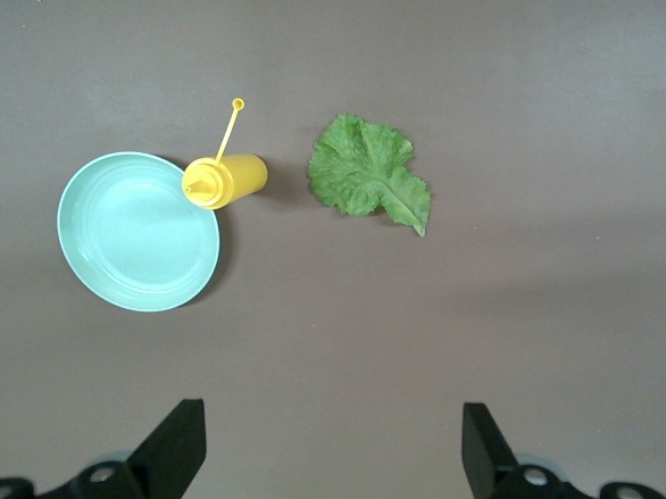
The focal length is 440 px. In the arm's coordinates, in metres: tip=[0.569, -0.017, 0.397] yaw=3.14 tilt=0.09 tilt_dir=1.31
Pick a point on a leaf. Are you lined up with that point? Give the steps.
Leaf: at (359, 175)
Spot straight below the gripper: (362, 233)
Offset right in the picture ≈ -0.001 m
Offset up in the picture ≈ 0.073 m
Picture right, in the arm's axes = (cos(yaw), sin(yaw)) = (cos(3.14), sin(3.14)) = (-1.000, 0.002)
Picture up, in the arm's axes = (-sin(yaw), cos(yaw)) = (-0.002, -1.000)
Move = offset right × picture right + offset up × picture up = -0.001 × (-1.000, 0.002) + 0.073 × (-0.002, -1.000) = (0.001, -0.073) m
New position = tip + move = (0.569, -0.017) + (0.001, -0.073) = (0.570, -0.090) m
Length of the move = √(0.001² + (-0.073)²) = 0.073 m
Lined up (within 0.02 m)? 0.073 ≥ 0.02, so no
